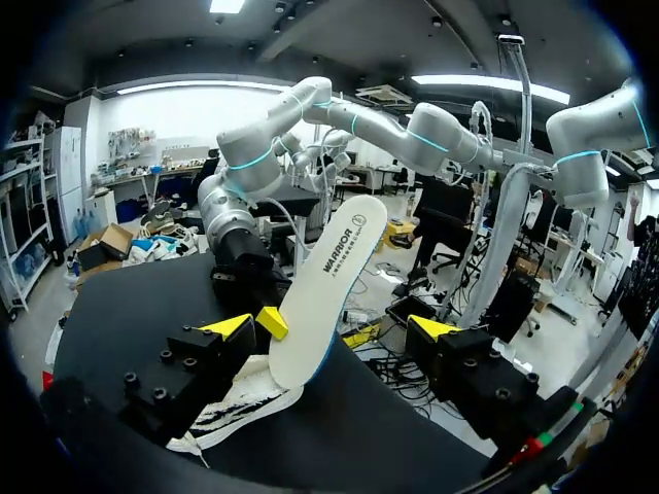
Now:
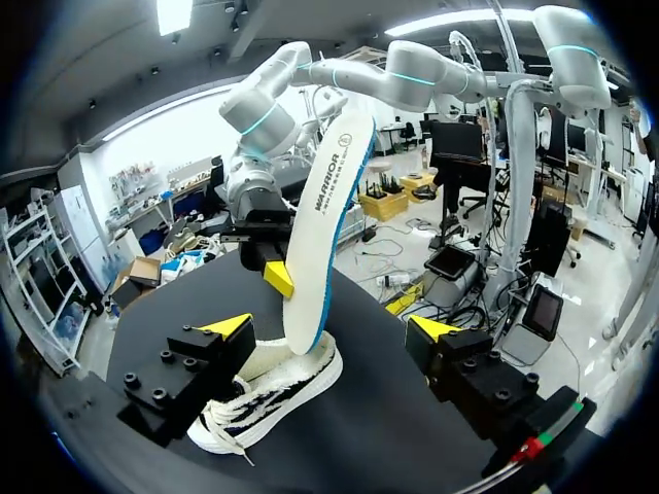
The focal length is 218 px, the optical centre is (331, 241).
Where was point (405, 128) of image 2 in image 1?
[399, 172]
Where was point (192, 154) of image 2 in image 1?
[193, 138]
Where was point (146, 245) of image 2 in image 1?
[121, 212]
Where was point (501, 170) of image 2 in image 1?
[482, 237]
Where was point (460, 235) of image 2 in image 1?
[426, 288]
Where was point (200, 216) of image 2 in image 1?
[184, 205]
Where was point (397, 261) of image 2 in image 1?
[359, 300]
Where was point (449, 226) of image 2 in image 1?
[417, 278]
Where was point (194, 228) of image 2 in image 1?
[175, 215]
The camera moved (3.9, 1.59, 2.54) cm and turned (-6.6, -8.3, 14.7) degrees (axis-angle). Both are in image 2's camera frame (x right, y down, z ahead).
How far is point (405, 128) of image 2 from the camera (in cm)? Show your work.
Match in image 1: (399, 172)
Lens distortion: too large to triangulate
Depth: about 565.2 cm
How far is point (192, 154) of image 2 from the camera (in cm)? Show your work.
Match in image 1: (193, 138)
Lens distortion: too large to triangulate
Depth: about 353.5 cm
